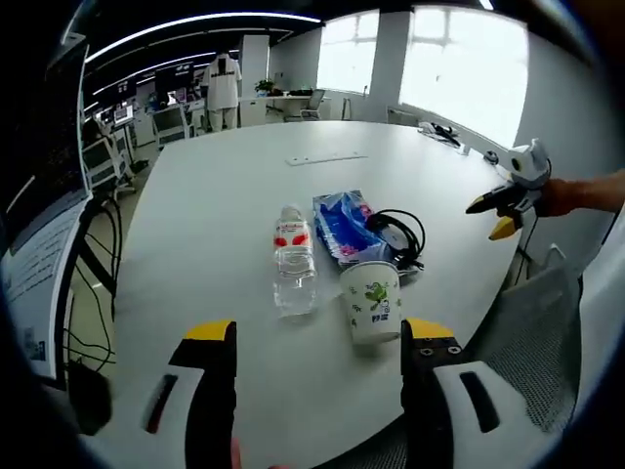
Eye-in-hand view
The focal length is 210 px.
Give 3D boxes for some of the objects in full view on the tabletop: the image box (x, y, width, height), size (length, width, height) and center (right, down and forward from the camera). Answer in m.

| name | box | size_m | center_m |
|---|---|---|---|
| white paper cup | [340, 261, 61, 83] | [0.082, 0.064, 0.064] | [0.067, 0.084, 0.212] |
| clear plastic bottle | [273, 205, 43, 111] | [0.148, 0.048, 0.056] | [-0.025, 0.027, 0.273] |

